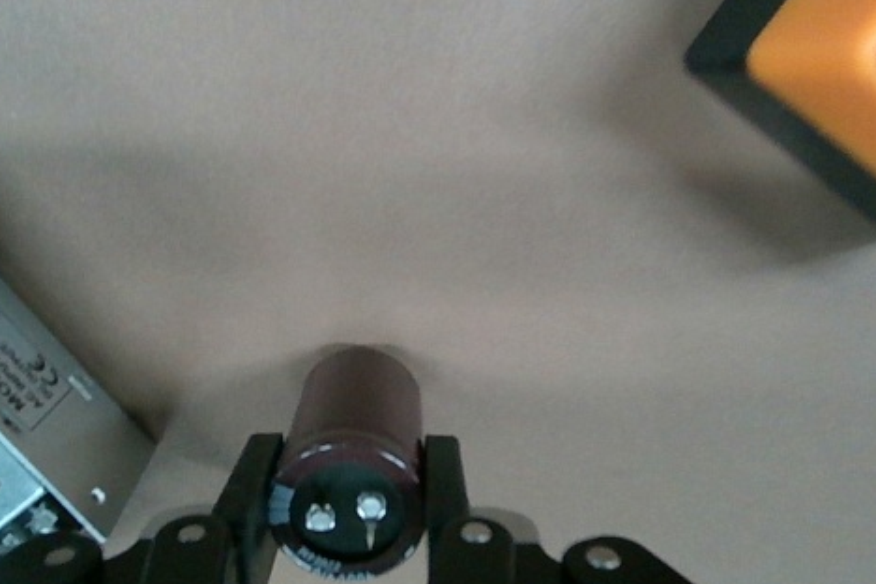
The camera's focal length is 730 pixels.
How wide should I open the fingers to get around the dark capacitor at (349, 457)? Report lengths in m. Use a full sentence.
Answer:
A grasp on the dark capacitor at (349, 457) requires a jaw opening of about 0.027m.
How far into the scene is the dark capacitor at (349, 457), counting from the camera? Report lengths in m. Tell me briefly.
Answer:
The depth at the dark capacitor at (349, 457) is 0.133m.
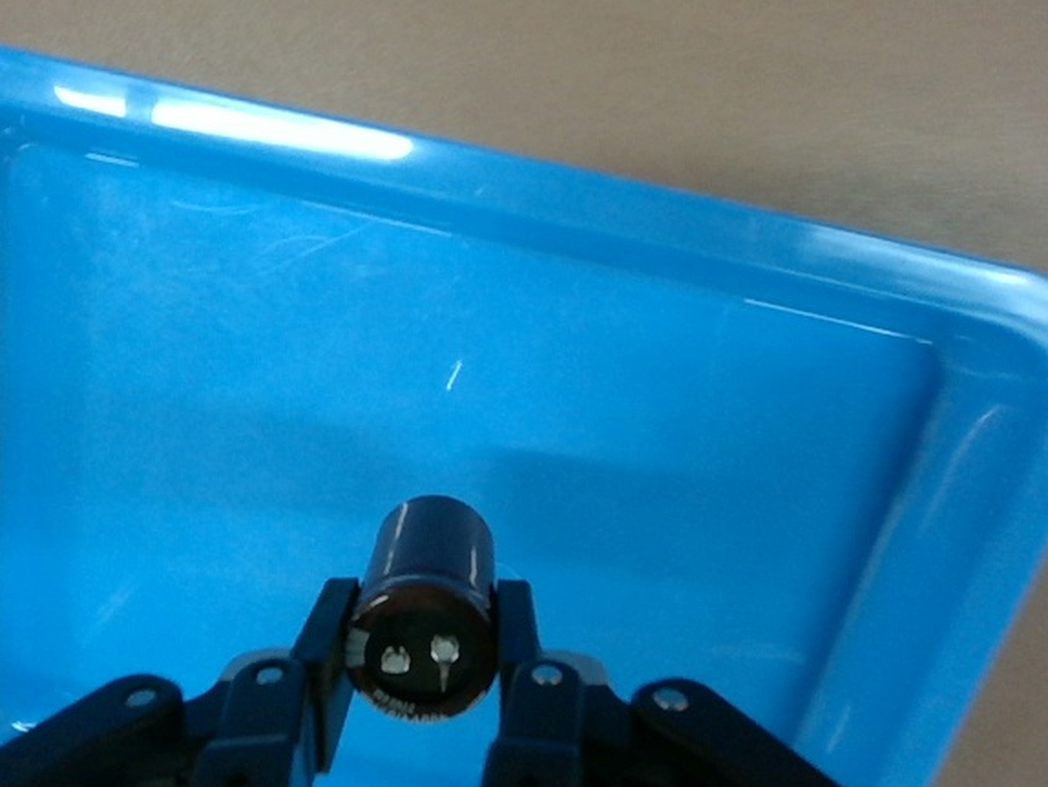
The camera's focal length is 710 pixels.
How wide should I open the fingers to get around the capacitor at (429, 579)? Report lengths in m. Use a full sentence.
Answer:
A grasp on the capacitor at (429, 579) requires a jaw opening of about 0.027m.
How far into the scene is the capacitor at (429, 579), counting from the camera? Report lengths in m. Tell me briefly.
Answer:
The depth at the capacitor at (429, 579) is 0.136m.
